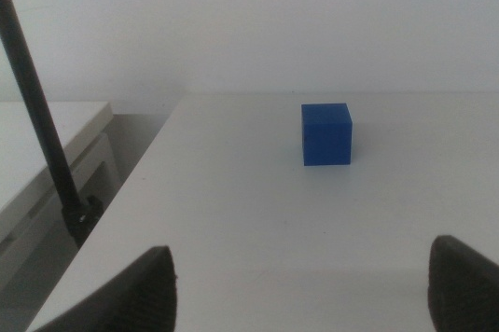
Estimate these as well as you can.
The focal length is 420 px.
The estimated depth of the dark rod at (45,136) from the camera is 436 mm.
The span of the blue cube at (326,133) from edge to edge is 50 mm.
